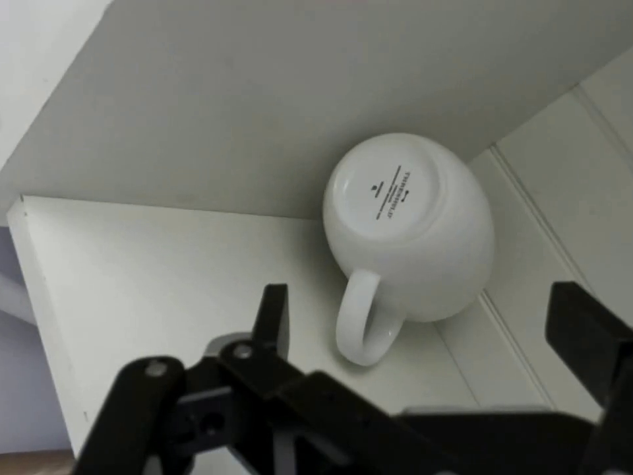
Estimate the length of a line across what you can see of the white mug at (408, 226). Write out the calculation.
Actual span ≈ 11.2 cm
Edge pixels: (398, 133), (419, 321)
Span in pixels = sqrt((419 - 398)^2 + (321 - 133)^2) = 189 px
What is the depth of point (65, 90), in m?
0.146
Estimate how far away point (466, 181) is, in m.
0.265
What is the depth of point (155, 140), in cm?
18.3
